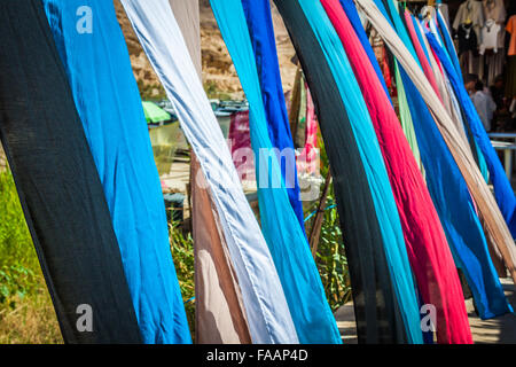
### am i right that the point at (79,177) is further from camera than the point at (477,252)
Nope.

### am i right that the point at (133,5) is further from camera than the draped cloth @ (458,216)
Nope.

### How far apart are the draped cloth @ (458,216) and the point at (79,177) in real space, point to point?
2.48 meters.

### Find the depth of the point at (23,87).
3.20 meters.

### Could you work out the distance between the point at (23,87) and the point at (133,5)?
0.61 meters.

